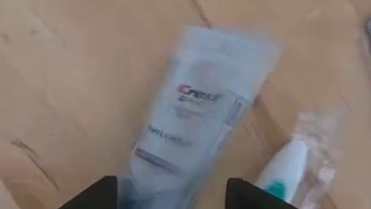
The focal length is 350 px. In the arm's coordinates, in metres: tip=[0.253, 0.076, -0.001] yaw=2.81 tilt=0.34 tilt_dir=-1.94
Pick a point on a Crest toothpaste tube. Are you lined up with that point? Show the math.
Crest toothpaste tube: pixel (186, 140)
Where the gripper would land: (178, 190)
Gap right in the image ≈ 0.003 m
Gap up in the image ≈ 0.016 m
Image right, in the arm's axes = (cos(yaw), sin(yaw)) = (cos(2.81), sin(2.81)) = (-0.946, 0.326)
Image up, in the arm's axes = (-sin(yaw), cos(yaw)) = (-0.326, -0.946)
Move = gap right × image right + gap up × image up = 0.003 × (-0.946, 0.326) + 0.016 × (-0.326, -0.946) = (-0.008, -0.014) m
New position = tip + move = (0.253, 0.076) + (-0.008, -0.014) = (0.245, 0.062) m
Distance to move = √((-0.008)² + (-0.014)²) = 0.016 m
Lined up (within 0.02 m)? 0.016 < 0.02, so yes
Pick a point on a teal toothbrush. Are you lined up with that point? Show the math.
Teal toothbrush: pixel (287, 168)
Where the gripper would land: (178, 190)
Gap right in the image ≈ 0.038 m
Gap up in the image ≈ 0.007 m
Image right, in the arm's axes = (cos(yaw), sin(yaw)) = (cos(2.81), sin(2.81)) = (-0.946, 0.326)
Image up, in the arm's axes = (-sin(yaw), cos(yaw)) = (-0.326, -0.946)
Move = gap right × image right + gap up × image up = 0.038 × (-0.946, 0.326) + 0.007 × (-0.326, -0.946) = (-0.038, 0.006) m
New position = tip + move = (0.253, 0.076) + (-0.038, 0.006) = (0.215, 0.082) m
Distance to move = √((-0.038)² + 0.006²) = 0.038 m
Lined up (within 0.02 m)? 0.038 ≥ 0.02, so no
